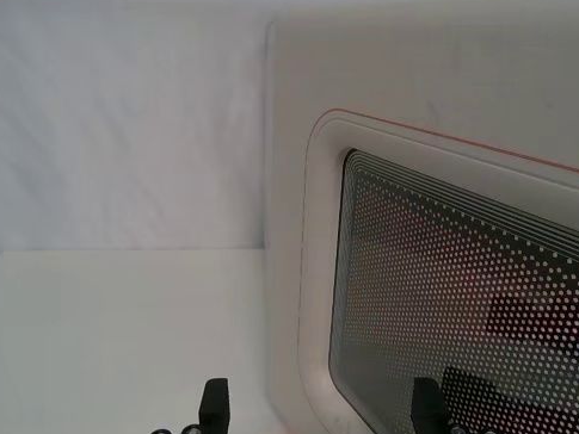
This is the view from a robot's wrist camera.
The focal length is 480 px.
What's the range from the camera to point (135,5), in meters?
Approx. 0.465 m
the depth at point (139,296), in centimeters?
Approx. 46.3 cm
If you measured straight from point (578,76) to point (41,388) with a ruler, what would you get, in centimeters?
Approx. 37.5 cm
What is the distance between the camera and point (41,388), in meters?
Approx. 0.341 m
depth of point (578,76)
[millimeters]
Approx. 108 mm
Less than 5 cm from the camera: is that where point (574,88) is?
Nope
